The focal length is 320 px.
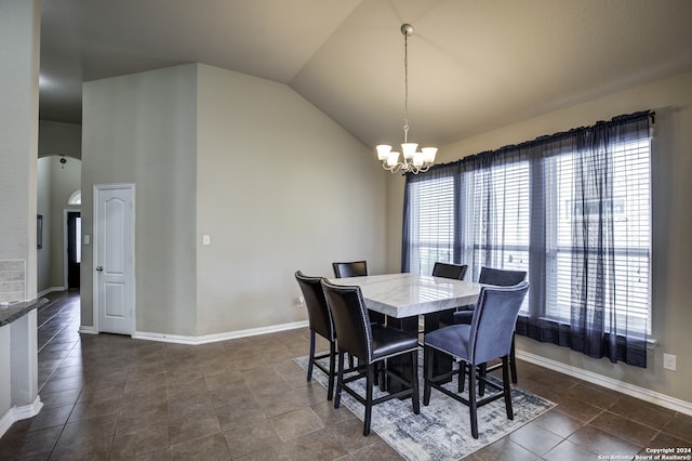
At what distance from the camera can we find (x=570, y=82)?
2912 millimetres

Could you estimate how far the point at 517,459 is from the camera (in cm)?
197

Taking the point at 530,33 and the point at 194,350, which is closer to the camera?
the point at 530,33

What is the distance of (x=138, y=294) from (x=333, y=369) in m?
2.94

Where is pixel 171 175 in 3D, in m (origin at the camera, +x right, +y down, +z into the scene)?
(-2.19, -0.68, 4.05)

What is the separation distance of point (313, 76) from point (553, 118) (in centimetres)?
285

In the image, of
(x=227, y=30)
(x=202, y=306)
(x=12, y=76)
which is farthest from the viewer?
(x=202, y=306)

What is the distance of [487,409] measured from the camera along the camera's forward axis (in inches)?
99.0

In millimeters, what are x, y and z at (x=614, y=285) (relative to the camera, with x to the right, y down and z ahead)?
(2302, 468, 2768)

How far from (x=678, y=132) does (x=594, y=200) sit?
73 cm

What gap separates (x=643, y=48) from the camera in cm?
243

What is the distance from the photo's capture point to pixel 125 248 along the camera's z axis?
4.18 metres

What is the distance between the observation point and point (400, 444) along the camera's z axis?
2100 millimetres

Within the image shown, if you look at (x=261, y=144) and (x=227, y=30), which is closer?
(x=227, y=30)

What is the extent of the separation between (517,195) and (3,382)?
468cm

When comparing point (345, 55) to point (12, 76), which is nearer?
point (12, 76)

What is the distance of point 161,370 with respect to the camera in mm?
3213

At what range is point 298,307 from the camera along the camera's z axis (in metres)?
4.70

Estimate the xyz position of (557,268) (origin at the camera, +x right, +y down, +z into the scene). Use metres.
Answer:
(2.12, 0.38, 3.23)

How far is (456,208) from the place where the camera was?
4234 mm

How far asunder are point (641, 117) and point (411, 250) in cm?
308

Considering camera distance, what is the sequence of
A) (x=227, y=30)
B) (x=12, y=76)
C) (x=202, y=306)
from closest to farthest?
1. (x=12, y=76)
2. (x=227, y=30)
3. (x=202, y=306)

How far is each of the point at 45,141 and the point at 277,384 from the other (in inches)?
246
